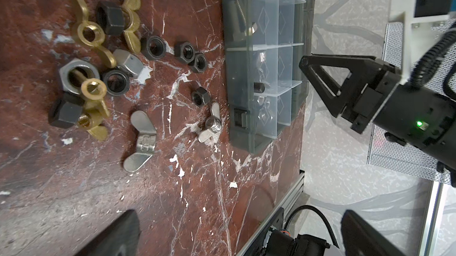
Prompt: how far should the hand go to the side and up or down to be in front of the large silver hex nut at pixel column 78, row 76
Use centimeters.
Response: left 11.5 / up 4.3

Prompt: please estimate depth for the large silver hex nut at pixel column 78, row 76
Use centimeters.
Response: 14.2

